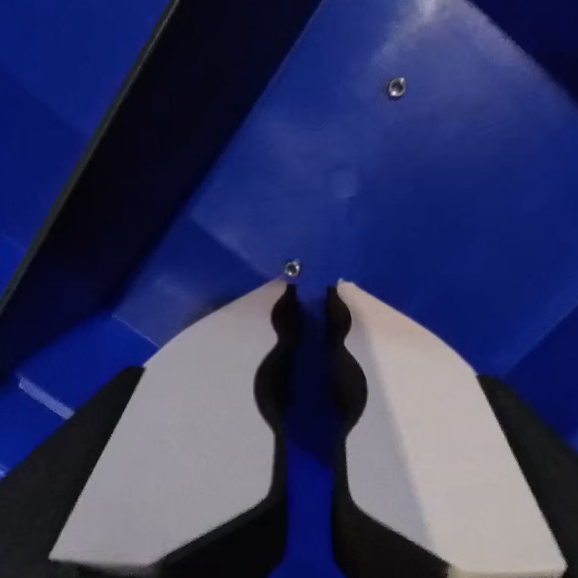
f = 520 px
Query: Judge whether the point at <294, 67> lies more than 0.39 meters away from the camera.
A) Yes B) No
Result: B
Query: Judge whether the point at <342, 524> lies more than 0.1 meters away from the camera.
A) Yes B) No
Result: B
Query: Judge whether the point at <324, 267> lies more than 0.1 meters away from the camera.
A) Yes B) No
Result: A
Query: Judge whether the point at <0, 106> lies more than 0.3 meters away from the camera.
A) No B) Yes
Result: A
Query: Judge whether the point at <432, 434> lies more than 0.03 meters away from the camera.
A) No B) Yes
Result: B
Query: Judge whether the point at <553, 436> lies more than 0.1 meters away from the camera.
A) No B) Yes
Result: A
